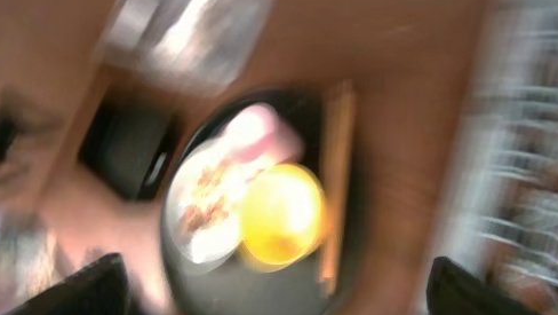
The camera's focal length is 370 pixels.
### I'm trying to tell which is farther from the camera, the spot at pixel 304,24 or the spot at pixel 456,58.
spot at pixel 304,24

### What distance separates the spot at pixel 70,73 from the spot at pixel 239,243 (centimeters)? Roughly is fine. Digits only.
67

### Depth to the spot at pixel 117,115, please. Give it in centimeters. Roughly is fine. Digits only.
77

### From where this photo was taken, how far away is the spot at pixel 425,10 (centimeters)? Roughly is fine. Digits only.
47

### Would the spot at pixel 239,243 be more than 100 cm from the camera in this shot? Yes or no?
No

